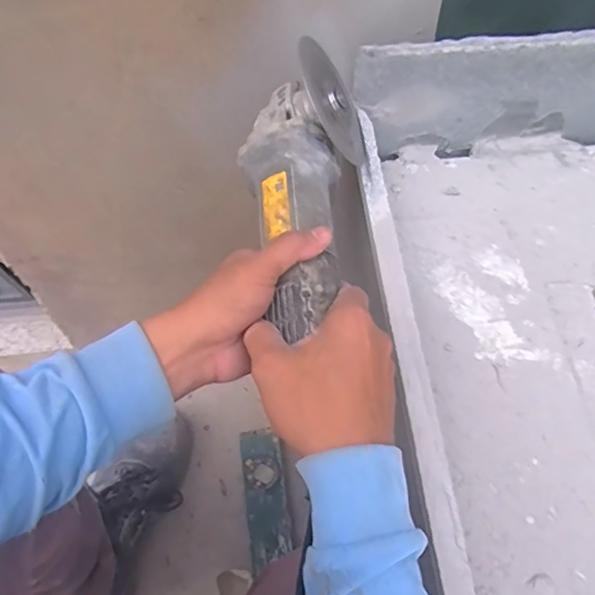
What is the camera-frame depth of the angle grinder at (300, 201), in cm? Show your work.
Edge pixels: (310, 37), (288, 343)
Physical size across the view ≈ 23.0 cm
Apparent size = √((310 - 288)² + (343 - 37)²) = 307 px
Focal length ≈ 520 px
Distance from the camera = focal length · physical size / apparent size = 520 · 23.0 / 307 = 39.0 cm
